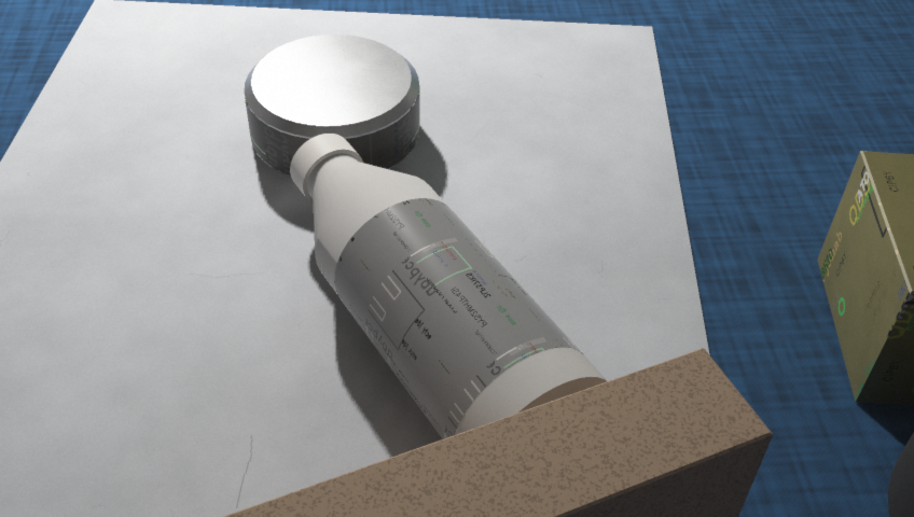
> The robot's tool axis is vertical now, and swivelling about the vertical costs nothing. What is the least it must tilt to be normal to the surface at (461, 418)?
64 deg
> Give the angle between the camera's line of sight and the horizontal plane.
45 deg
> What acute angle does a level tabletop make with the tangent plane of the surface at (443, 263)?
3 deg
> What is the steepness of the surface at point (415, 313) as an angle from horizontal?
43 deg
